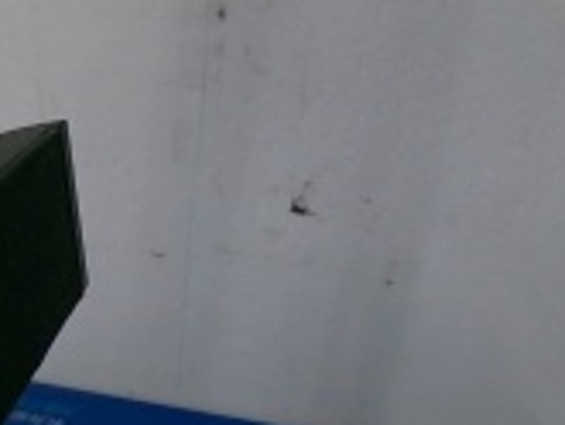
Q1. What distance is the spot at (32, 114) from the camera at, in centimeters?
A1. about 28.8 cm

Q2. the spot at (542, 32) or the spot at (121, 251) nearer to camera
A2. the spot at (542, 32)

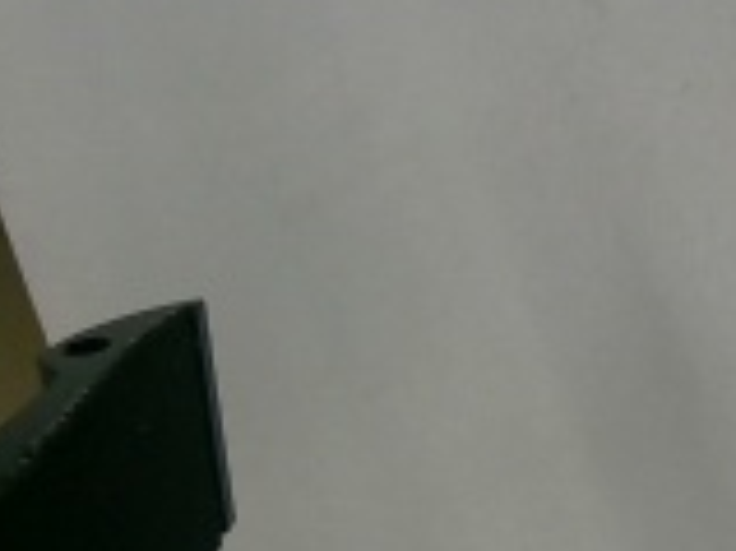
Q3. What distance is the spot at (386, 516) from the camera at, in centimeters?
A3. about 24.5 cm

